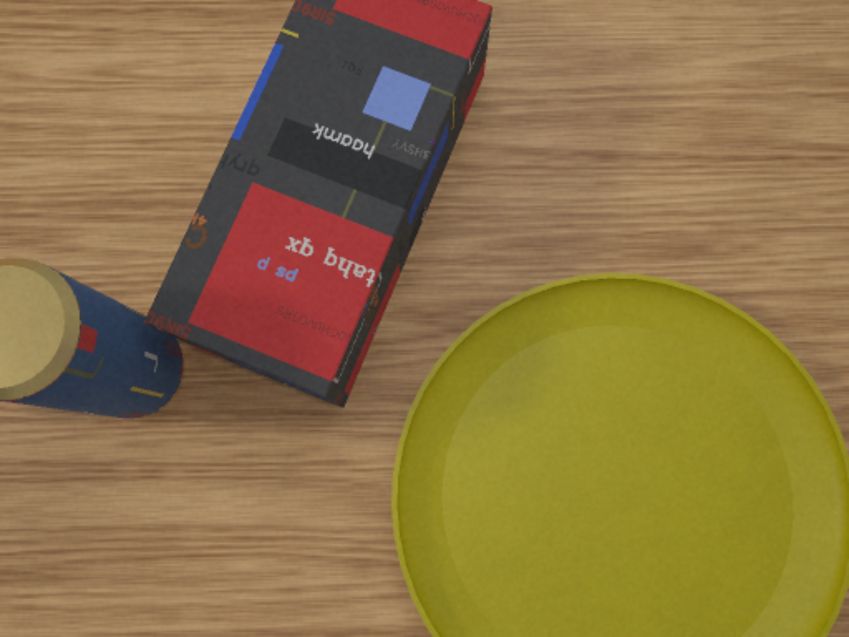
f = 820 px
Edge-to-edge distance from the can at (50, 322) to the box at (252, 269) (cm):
0.4 centimeters
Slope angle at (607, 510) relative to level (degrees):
0 degrees
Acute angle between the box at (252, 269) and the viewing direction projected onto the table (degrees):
26 degrees
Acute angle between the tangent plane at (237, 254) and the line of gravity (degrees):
90 degrees
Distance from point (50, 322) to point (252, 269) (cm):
9.2 centimeters
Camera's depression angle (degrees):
80 degrees
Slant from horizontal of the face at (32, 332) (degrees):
0 degrees
